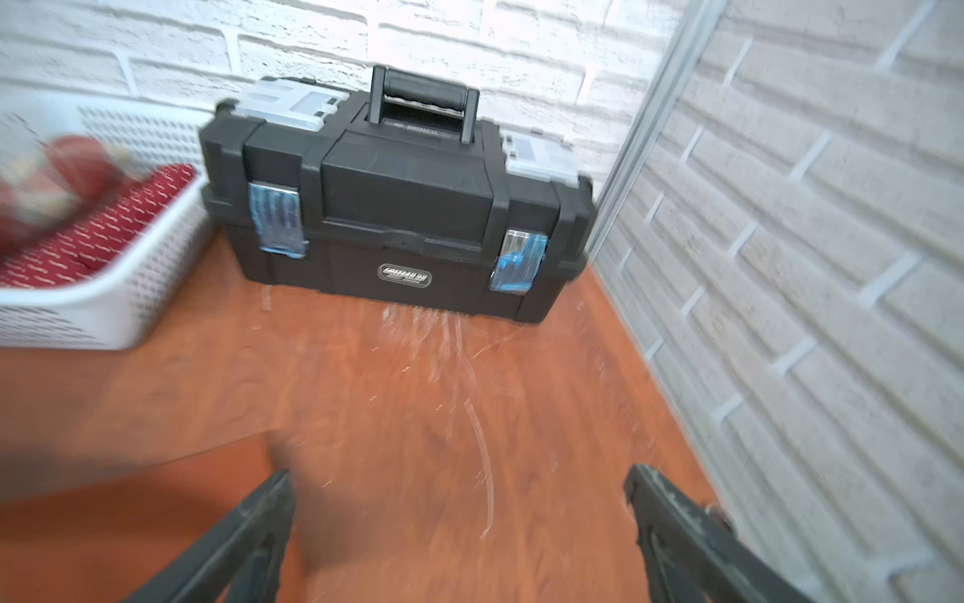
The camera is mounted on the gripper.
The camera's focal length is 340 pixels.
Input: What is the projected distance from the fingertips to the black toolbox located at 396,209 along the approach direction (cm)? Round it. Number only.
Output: 28
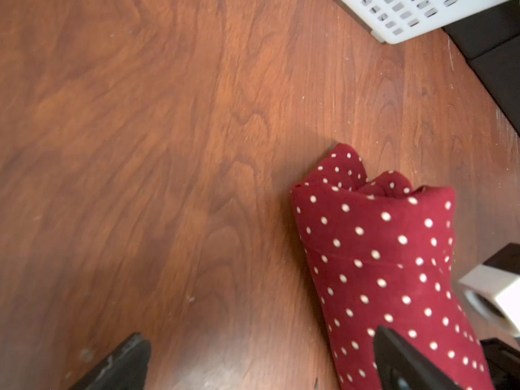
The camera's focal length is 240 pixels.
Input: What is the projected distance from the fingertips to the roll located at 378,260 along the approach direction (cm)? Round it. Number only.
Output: 3
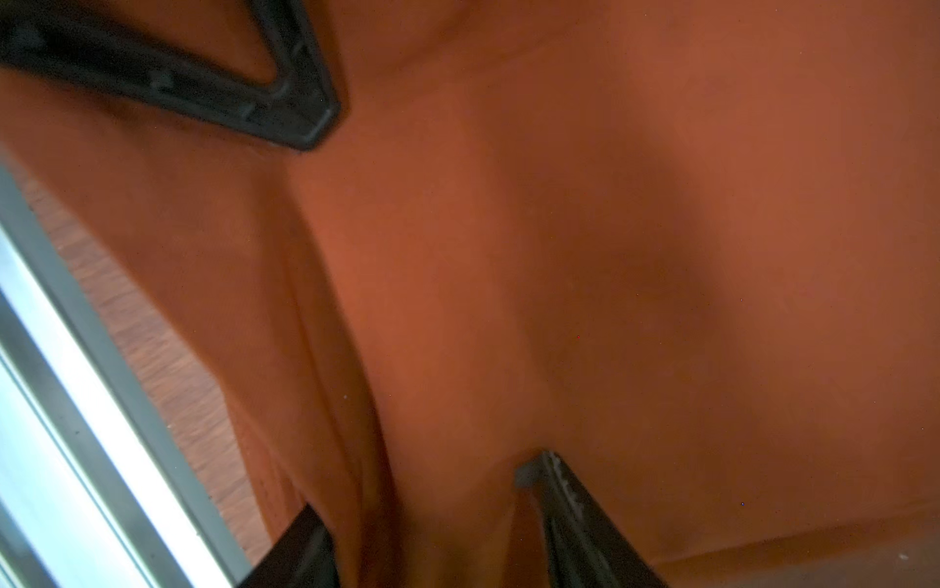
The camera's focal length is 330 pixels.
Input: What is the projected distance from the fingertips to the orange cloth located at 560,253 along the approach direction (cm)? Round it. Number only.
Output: 2
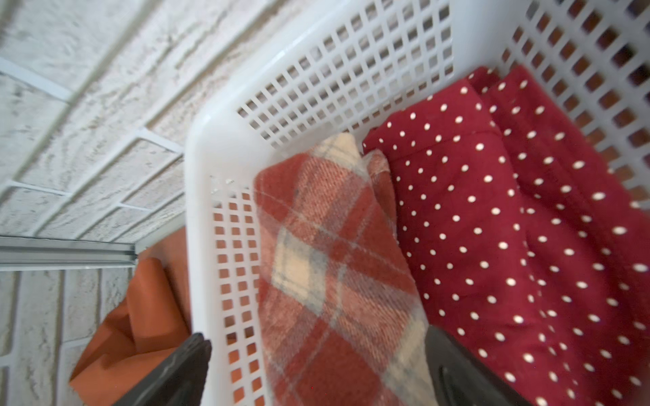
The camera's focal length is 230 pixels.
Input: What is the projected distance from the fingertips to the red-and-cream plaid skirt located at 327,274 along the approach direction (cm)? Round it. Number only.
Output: 5
